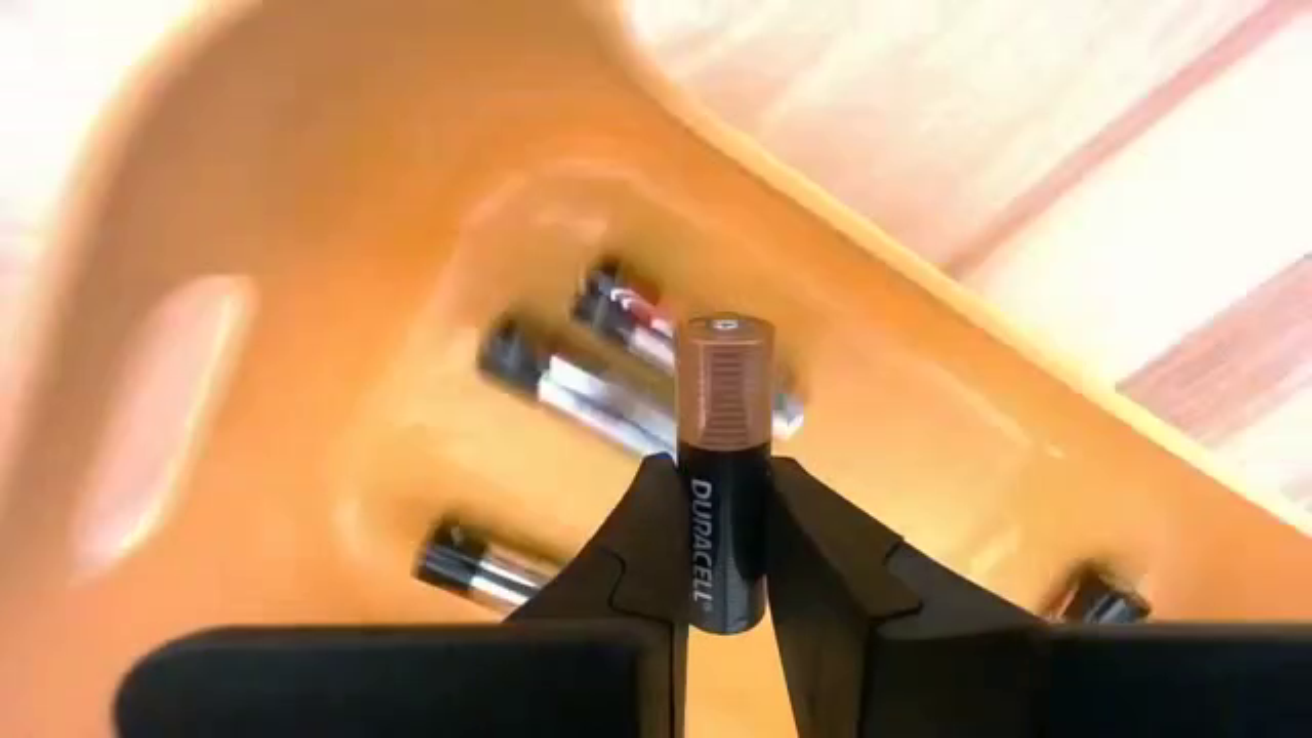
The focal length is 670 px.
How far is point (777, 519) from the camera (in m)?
0.084
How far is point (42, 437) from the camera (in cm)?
14.9
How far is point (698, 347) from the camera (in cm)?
8.8
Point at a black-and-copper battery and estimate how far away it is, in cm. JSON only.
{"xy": [730, 482], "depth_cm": 9.1}
